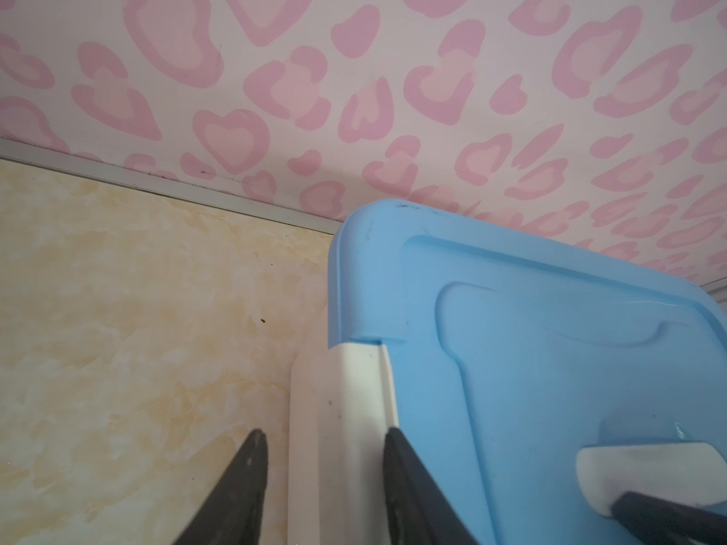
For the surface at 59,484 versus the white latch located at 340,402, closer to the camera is the white latch located at 340,402.
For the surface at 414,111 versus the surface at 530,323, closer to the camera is the surface at 530,323.
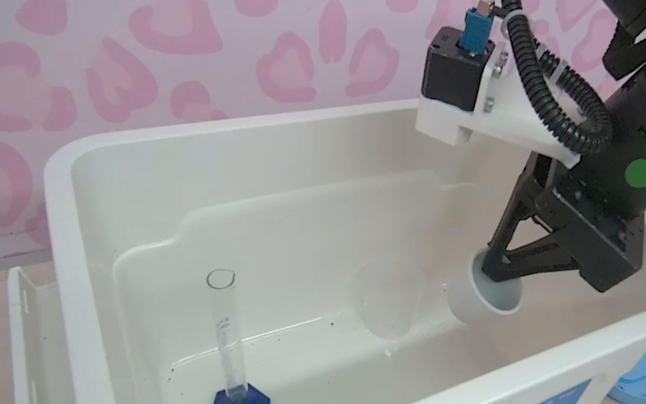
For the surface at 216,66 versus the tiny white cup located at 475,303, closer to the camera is the tiny white cup located at 475,303.
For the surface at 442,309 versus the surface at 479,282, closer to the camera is the surface at 479,282.
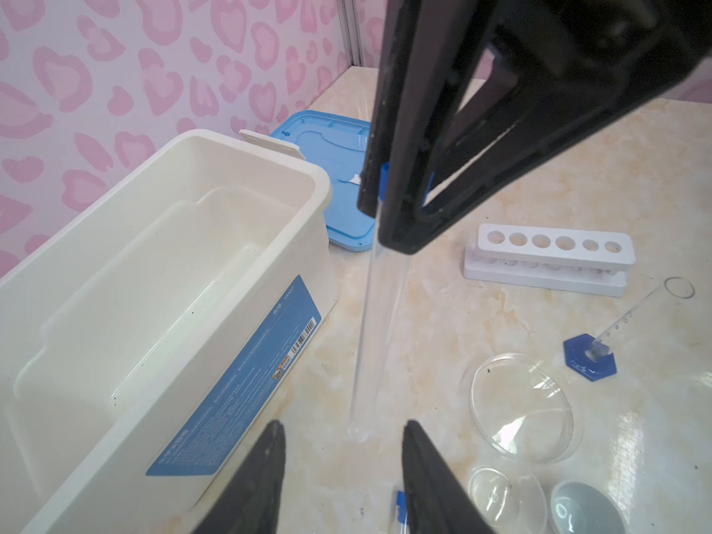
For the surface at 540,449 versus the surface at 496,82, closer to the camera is the surface at 496,82.
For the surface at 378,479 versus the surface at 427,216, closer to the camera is the surface at 427,216.
